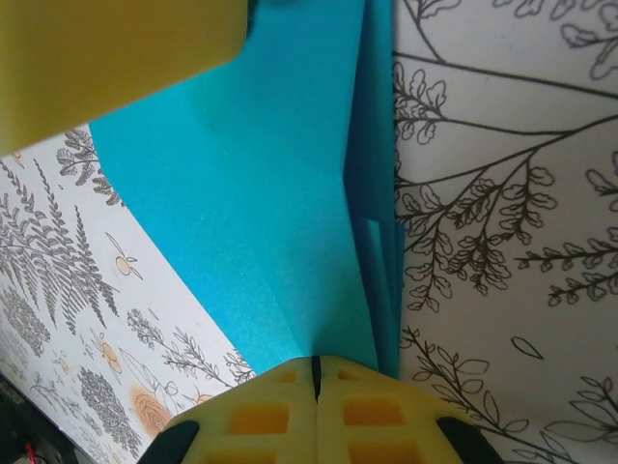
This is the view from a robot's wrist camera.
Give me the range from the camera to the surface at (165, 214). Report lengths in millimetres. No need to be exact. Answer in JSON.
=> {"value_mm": 108}
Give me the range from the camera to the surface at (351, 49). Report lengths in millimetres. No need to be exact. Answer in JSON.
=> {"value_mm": 60}
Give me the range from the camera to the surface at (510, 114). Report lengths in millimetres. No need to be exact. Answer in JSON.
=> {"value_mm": 56}
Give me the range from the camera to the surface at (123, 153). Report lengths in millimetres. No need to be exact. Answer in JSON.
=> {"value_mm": 108}
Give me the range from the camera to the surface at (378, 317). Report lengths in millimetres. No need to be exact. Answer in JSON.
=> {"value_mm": 79}
